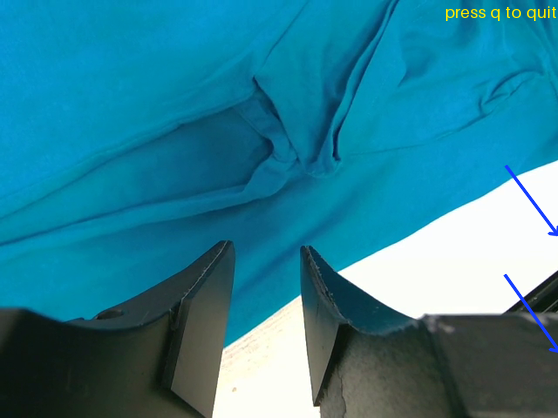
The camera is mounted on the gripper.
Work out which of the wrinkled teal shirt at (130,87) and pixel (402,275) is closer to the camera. wrinkled teal shirt at (130,87)
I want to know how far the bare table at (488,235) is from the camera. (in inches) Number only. 10.5
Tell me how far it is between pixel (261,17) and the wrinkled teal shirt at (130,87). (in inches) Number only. 2.8
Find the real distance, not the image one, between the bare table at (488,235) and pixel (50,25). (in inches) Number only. 12.0
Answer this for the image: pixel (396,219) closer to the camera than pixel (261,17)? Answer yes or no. No.
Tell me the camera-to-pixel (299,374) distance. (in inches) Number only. 9.1
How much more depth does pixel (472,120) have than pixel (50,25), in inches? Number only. 3.7
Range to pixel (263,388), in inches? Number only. 8.8
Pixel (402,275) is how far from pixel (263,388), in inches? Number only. 4.8
